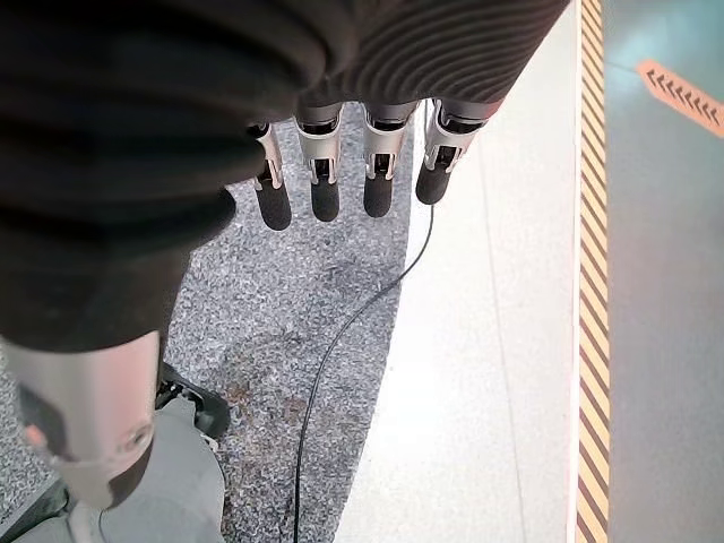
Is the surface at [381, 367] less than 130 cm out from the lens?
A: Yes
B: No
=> A
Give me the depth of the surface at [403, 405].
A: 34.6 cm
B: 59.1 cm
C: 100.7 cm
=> B
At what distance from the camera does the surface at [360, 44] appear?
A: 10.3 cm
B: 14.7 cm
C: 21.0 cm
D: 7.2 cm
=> D
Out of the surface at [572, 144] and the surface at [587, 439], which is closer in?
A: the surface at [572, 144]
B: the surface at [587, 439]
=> B
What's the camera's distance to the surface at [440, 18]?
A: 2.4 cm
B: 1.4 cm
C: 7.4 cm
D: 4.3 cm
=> C
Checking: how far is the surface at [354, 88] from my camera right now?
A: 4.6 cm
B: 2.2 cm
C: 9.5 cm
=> C
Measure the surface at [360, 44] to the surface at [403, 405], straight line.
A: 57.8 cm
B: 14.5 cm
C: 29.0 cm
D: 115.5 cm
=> A
